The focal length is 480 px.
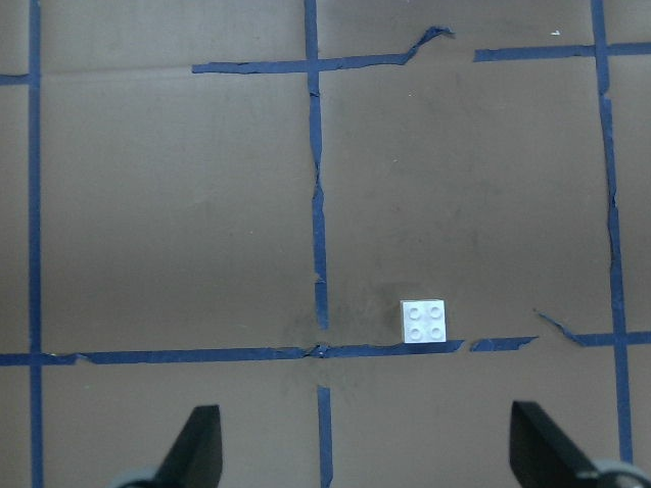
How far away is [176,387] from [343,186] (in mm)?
216

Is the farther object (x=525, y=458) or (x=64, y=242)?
(x=64, y=242)

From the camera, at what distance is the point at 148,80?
1.328ft

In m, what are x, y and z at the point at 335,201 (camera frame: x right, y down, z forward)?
(0.008, -0.035, 0.393)

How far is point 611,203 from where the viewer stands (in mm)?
384

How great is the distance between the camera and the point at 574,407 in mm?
378

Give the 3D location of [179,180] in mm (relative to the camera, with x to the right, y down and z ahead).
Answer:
(-123, -54, 400)

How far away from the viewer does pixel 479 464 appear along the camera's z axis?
0.379 metres

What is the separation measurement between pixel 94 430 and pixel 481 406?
31.8 centimetres

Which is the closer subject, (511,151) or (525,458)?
(525,458)

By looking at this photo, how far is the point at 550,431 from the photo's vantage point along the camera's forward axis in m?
0.124

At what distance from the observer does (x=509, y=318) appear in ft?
1.258

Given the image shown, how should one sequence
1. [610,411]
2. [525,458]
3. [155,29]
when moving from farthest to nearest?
1. [155,29]
2. [610,411]
3. [525,458]

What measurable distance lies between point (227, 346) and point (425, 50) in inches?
11.66

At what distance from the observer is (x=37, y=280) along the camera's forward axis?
1.317ft

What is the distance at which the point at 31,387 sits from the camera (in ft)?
1.305

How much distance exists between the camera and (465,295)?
38.6 centimetres

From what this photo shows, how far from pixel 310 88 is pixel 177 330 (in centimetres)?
23.0

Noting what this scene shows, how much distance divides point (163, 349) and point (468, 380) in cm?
25.1

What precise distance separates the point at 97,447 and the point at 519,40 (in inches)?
19.15

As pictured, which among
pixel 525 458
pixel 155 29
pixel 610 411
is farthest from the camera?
pixel 155 29

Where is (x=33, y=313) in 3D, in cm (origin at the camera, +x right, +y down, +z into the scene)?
(-24.6, 5.9, 40.0)
